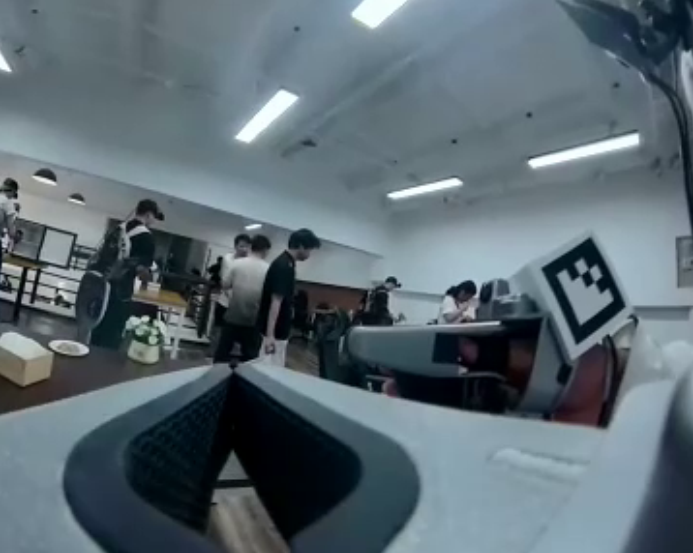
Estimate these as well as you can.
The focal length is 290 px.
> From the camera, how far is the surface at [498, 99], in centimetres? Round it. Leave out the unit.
296
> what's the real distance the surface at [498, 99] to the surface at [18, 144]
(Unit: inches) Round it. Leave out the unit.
244
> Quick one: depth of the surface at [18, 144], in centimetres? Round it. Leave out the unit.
202
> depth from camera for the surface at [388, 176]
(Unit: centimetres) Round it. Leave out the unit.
513
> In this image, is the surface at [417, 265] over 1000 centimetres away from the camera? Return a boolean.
false
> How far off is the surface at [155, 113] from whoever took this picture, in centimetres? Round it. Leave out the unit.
321
